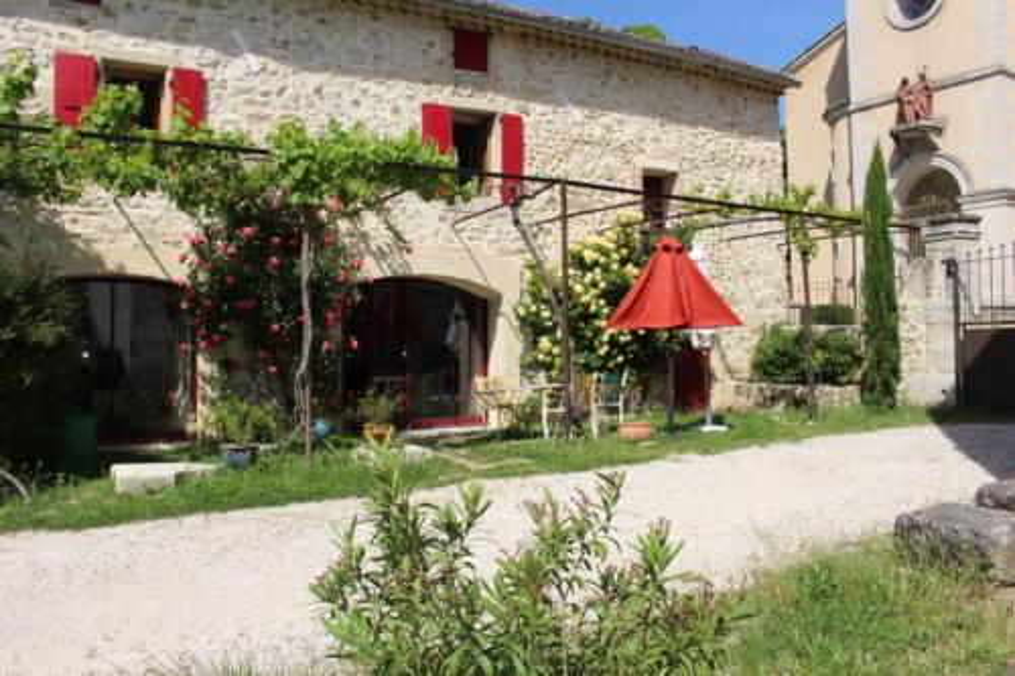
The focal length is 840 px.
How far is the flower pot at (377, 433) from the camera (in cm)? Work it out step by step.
Edge pixels: (363, 434), (394, 434)
Real size ≈ 33.2 cm
Apparent size = 394 − 363 = 31 px
Distance = focal length × real size ÷ apparent size = 840 × 33.2 ÷ 31 = 899.6 cm
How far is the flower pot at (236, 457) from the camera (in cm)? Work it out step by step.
Edge pixels: (221, 455), (256, 457)
Real size ≈ 32.8 cm
Apparent size = √((256 − 221)² + (457 − 455)²) = 35 px
Distance = focal length × real size ÷ apparent size = 840 × 32.8 ÷ 35 = 787.2 cm
